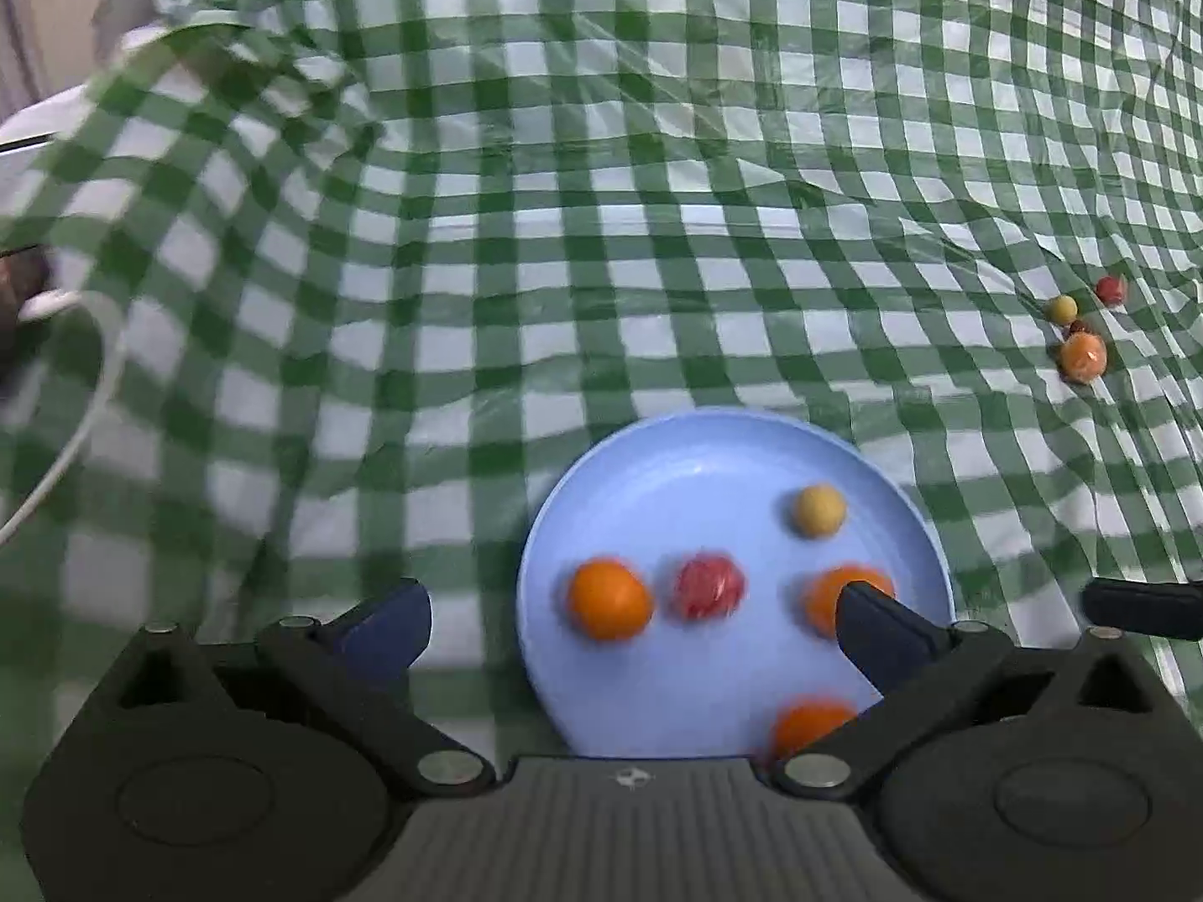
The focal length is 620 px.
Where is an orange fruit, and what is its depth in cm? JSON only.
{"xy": [611, 607], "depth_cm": 24.7}
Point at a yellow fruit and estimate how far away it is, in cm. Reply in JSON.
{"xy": [821, 508], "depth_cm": 29.7}
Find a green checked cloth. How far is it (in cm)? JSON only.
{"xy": [471, 179], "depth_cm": 46.1}
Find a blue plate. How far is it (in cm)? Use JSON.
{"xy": [666, 489], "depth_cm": 31.0}
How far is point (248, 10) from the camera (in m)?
0.35
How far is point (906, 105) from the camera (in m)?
0.51
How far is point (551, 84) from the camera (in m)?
0.45
